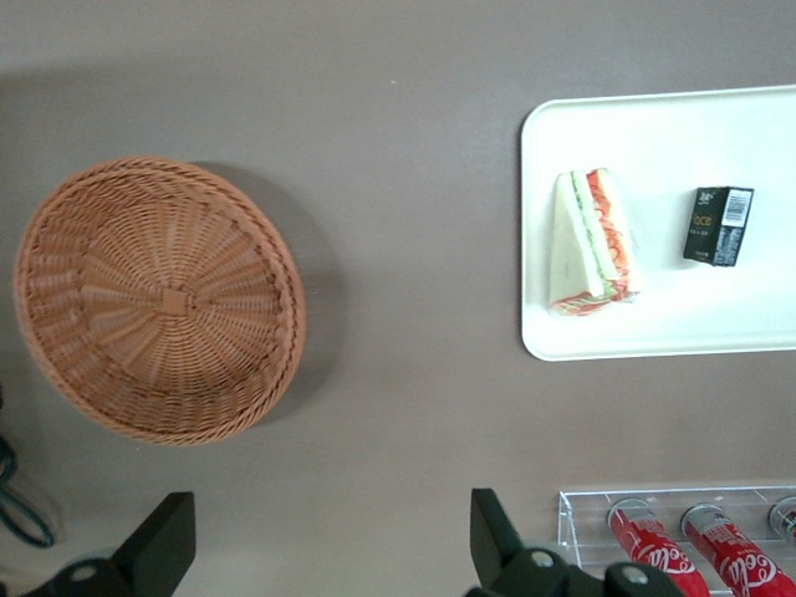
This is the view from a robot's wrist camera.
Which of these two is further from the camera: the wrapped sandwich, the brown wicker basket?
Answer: The brown wicker basket.
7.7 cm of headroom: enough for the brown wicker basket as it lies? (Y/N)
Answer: Y.
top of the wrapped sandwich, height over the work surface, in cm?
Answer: 10.5 cm.
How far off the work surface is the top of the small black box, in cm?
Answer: 5.3 cm.
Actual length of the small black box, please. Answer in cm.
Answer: 7.1 cm.
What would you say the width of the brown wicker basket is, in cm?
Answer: 28.6 cm.
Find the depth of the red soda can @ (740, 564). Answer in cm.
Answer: 47.1 cm.
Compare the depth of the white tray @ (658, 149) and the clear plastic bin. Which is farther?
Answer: The clear plastic bin.
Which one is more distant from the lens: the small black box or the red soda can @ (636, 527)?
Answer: The red soda can.
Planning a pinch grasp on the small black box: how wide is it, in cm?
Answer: 4.8 cm.
